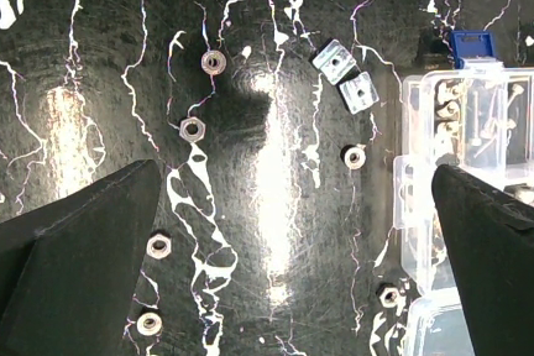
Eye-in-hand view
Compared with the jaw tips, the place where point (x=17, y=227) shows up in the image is lower.
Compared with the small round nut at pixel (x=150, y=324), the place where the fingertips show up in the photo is higher.
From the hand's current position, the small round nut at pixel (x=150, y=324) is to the left.
